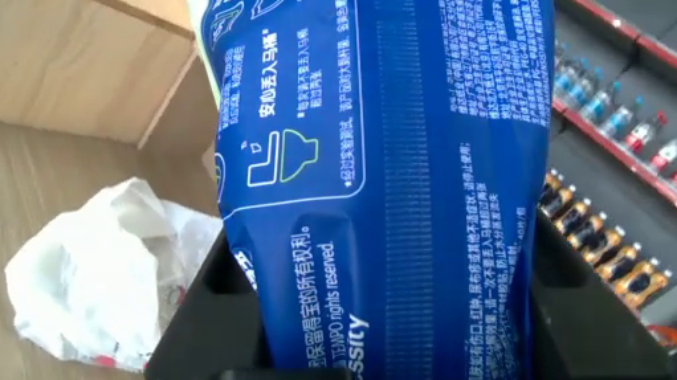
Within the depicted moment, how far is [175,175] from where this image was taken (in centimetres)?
84.8

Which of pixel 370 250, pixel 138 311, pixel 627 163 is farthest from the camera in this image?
pixel 627 163

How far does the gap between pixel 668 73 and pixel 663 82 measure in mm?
70

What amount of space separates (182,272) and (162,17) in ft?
1.327

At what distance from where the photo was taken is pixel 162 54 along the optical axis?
0.727 m

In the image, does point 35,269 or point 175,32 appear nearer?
point 35,269

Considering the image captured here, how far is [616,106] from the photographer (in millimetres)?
1814

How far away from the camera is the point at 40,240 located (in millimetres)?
528

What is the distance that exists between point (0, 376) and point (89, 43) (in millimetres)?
464

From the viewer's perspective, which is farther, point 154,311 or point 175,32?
point 175,32

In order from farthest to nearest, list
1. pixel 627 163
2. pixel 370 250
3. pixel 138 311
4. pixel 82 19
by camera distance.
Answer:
pixel 627 163 → pixel 82 19 → pixel 138 311 → pixel 370 250

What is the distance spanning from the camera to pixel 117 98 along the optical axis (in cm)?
74.2

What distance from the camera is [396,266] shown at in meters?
0.067

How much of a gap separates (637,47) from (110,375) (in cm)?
202.8

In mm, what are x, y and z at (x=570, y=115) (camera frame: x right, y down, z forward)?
(983, -315, 1827)

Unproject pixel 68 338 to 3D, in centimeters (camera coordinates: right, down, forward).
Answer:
(-29.5, 16.2, 47.3)

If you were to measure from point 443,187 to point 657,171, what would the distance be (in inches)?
82.24

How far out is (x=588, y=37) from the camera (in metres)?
1.872

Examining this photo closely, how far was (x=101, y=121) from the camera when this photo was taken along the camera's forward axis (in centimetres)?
75.6

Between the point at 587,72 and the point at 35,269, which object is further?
the point at 587,72

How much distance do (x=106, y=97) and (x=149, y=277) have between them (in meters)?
0.410

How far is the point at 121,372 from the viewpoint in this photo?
1.675 feet

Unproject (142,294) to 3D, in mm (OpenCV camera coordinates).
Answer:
(-207, 110, 458)
